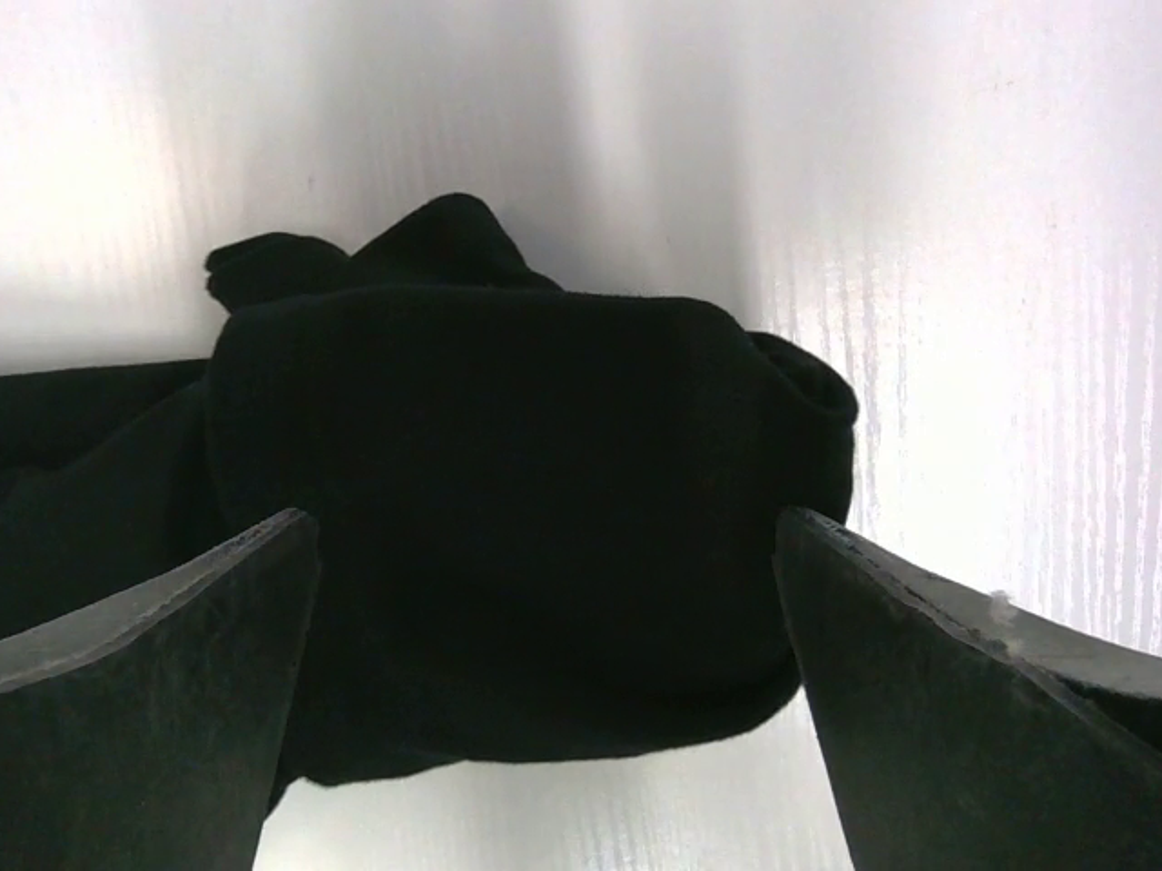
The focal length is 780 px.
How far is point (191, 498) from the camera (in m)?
0.194
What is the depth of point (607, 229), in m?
0.207
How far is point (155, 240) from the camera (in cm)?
22.5
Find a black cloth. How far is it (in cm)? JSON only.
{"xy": [543, 445], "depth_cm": 17.0}
